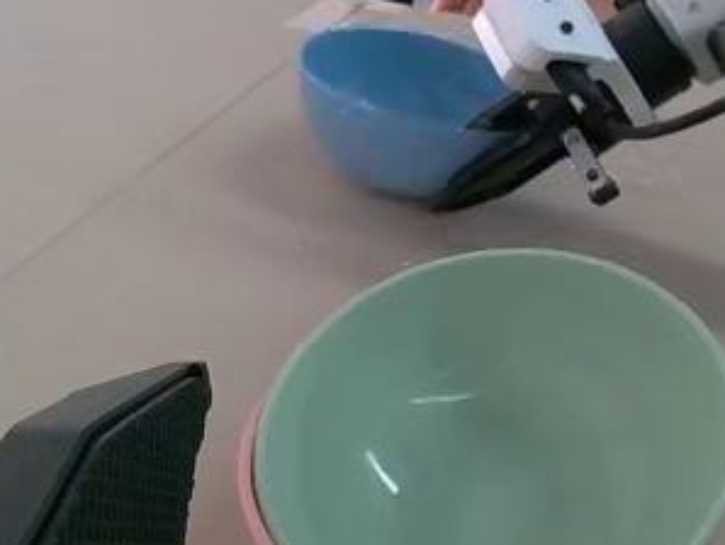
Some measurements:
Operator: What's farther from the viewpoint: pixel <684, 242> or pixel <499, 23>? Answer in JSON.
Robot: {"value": "pixel <684, 242>"}
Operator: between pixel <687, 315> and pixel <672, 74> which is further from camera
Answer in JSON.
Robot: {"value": "pixel <672, 74>"}
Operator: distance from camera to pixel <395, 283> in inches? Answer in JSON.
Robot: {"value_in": 12}
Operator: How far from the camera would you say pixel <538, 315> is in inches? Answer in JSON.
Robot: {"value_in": 12}
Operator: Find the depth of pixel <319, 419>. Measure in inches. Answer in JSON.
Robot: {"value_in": 11}
